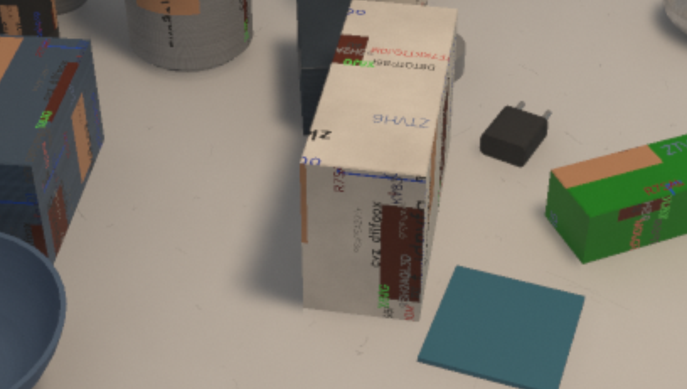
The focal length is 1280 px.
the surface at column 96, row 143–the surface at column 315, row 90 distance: 5.5 inches
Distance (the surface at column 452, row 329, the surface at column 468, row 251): 2.6 inches
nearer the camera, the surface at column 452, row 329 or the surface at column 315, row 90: the surface at column 452, row 329
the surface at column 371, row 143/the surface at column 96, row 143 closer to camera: the surface at column 371, row 143
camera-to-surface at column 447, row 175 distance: 31.3 inches
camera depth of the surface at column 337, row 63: 27.9 inches
